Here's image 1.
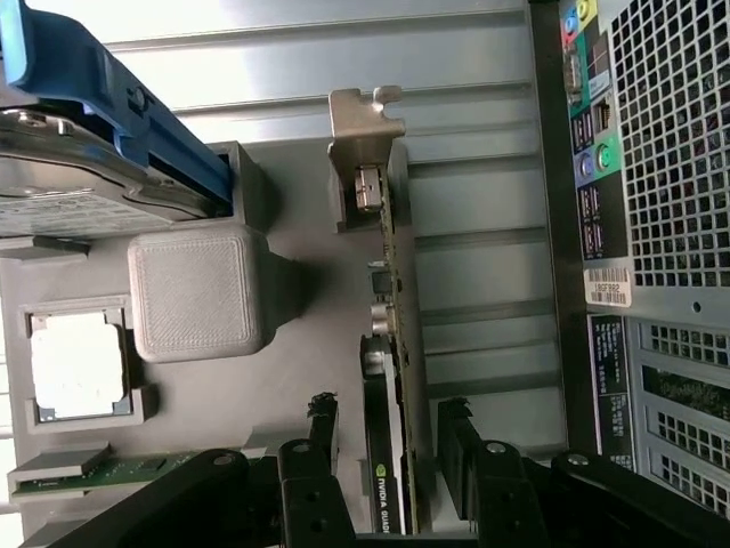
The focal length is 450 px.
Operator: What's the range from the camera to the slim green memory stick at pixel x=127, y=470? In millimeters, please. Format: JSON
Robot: {"answer_mm": 215}
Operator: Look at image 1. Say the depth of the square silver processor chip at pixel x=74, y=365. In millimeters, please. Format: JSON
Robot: {"answer_mm": 216}
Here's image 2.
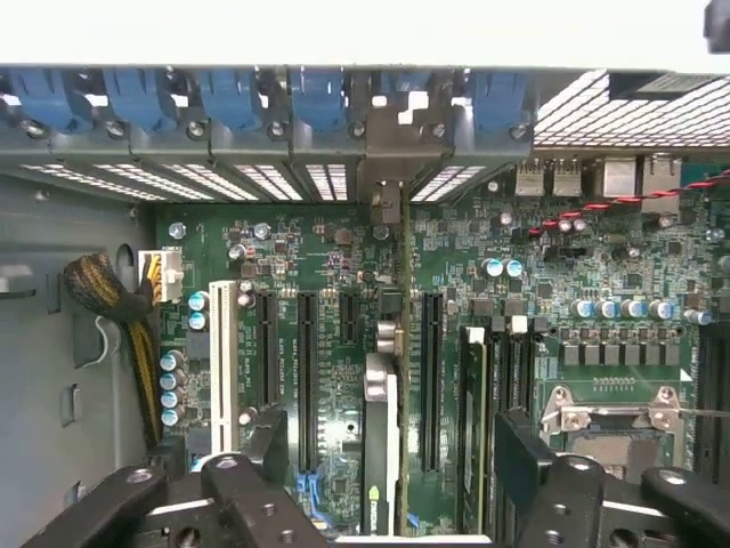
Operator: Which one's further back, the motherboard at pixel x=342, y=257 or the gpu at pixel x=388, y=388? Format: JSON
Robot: {"answer": "motherboard"}
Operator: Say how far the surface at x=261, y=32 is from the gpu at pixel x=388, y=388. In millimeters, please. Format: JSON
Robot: {"answer_mm": 120}
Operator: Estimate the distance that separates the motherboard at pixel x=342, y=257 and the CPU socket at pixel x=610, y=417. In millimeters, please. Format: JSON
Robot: {"answer_mm": 160}
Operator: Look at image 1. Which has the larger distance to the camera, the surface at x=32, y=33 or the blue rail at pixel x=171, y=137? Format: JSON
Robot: {"answer": "blue rail at pixel x=171, y=137"}
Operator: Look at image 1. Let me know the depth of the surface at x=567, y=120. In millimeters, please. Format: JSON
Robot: {"answer_mm": 225}
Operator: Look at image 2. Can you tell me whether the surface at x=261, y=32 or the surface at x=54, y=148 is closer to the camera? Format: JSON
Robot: {"answer": "surface at x=261, y=32"}
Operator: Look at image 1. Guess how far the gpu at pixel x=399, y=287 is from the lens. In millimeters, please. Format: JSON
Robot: {"answer_mm": 160}
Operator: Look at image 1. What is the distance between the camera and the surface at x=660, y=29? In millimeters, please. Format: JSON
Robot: {"answer_mm": 159}
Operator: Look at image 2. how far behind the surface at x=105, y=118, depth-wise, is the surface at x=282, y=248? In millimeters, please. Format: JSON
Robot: {"answer_mm": 112}
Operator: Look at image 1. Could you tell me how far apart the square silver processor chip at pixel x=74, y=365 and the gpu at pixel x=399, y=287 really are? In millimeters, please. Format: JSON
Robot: {"answer_mm": 168}
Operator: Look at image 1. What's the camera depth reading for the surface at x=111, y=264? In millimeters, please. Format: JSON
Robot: {"answer_mm": 231}
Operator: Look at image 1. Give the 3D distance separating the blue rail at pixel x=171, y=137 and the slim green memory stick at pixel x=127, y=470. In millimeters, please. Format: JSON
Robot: {"answer_mm": 168}
